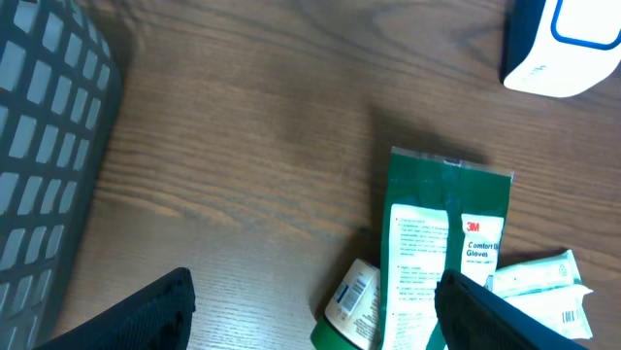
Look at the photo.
(1) If the arm is centered on the teal packet @ (447, 193) and needs to be centered on the barcode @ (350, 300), does it move right or left in the camera view?
Solution: left
(2) In a frame centered on the teal packet @ (447, 193) with image x pointing right, is the x coordinate of the barcode negative or positive?
Solution: negative
